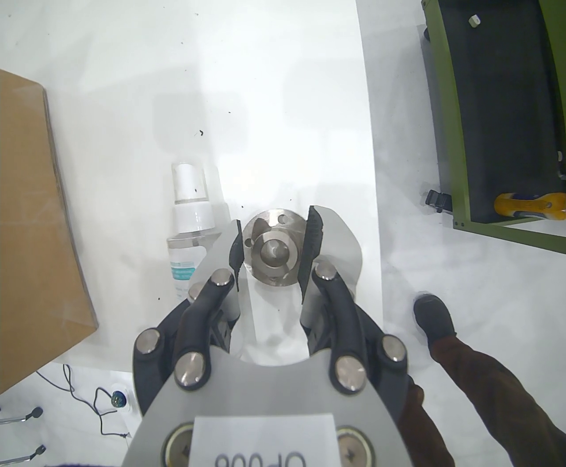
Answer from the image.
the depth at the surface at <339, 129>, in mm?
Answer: Approx. 392 millimetres.
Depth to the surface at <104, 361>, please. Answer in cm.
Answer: Approx. 53.3 centimetres.
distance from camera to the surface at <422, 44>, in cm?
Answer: Approx. 61.9 centimetres.
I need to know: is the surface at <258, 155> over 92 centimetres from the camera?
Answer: No.
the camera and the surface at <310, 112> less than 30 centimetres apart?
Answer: No.
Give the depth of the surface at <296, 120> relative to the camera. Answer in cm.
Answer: Approx. 39.9 centimetres.
